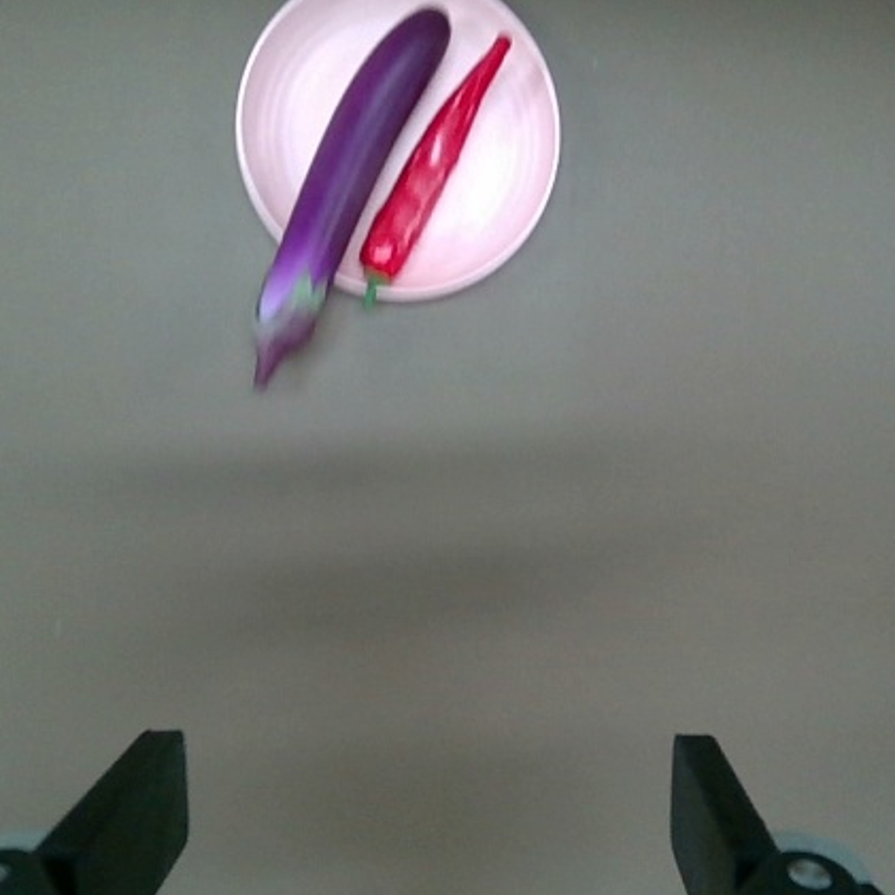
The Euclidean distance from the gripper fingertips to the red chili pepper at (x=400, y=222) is 39.0 centimeters.
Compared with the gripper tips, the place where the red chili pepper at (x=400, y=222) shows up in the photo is higher.
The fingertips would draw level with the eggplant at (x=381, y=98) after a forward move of 32.4 centimeters.
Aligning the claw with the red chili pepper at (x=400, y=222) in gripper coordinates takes 4.1 centimeters left and 16.4 centimeters up.
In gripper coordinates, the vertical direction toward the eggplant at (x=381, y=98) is up.
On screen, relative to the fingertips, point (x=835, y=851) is lower.
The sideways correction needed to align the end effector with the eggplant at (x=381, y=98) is 4.9 centimeters left.
